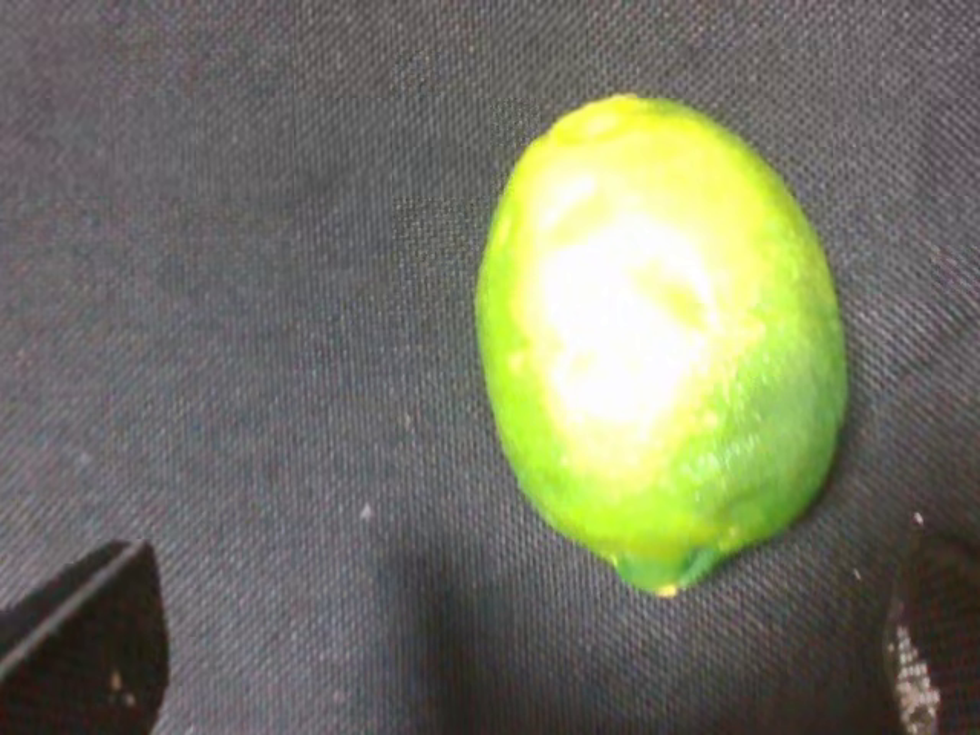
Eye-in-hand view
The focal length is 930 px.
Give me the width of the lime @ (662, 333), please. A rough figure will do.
About 6cm, judging by the image.
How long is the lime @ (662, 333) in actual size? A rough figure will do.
Approximately 9cm.
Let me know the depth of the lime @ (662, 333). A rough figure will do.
I'd say 14cm.
